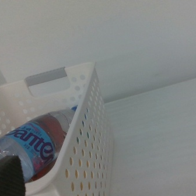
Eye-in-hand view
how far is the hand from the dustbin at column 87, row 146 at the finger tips 18.3 centimeters.
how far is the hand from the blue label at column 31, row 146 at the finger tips 24.2 centimeters.
